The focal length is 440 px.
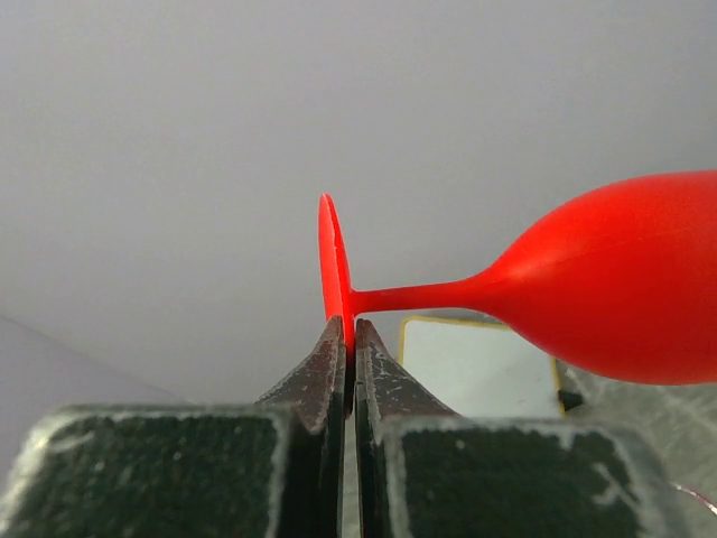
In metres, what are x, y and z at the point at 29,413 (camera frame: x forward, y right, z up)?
(0.491, -0.371, -0.160)

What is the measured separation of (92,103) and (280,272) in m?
0.284

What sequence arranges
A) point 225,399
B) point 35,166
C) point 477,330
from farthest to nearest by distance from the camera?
point 225,399
point 477,330
point 35,166

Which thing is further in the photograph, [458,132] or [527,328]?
[458,132]

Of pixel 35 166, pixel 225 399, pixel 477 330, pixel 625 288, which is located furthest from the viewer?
pixel 225 399

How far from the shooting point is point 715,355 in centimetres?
13.5

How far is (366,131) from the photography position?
0.487m

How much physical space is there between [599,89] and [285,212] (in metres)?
0.397

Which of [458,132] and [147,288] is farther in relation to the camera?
[147,288]

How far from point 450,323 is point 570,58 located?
353 mm

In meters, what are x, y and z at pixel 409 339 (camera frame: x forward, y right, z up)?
(0.600, 0.071, -0.092)

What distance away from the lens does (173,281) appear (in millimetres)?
563

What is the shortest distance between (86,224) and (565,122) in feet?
1.874

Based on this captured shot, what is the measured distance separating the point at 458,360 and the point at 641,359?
458 mm

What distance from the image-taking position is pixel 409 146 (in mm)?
509

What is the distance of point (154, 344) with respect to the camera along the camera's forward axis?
62.6 centimetres

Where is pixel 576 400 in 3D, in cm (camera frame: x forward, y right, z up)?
(54.5, 27.4, -16.1)

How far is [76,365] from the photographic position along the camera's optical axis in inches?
22.61

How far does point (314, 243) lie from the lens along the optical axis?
1.882 feet

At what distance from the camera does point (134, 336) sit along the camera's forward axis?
608 mm

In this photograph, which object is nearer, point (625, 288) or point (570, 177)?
point (625, 288)

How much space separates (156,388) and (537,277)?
0.674 metres

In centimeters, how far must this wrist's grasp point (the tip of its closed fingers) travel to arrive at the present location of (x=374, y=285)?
49.7

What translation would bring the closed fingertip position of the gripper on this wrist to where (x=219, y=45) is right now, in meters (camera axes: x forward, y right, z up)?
(0.256, -0.130, 0.230)

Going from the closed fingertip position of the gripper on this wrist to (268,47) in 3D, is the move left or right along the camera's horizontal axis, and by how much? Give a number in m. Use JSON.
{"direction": "left", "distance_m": 0.086}

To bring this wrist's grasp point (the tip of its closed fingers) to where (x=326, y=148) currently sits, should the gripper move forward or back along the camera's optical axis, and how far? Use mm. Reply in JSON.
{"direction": "forward", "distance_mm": 341}

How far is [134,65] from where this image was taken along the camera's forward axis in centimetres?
40.0
